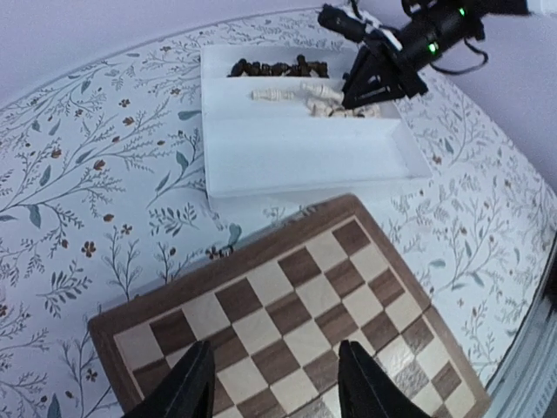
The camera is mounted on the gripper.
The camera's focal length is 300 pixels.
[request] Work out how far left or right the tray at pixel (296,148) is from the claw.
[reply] right 0.024 meters
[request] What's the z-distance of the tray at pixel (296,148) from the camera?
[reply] 0.356 meters
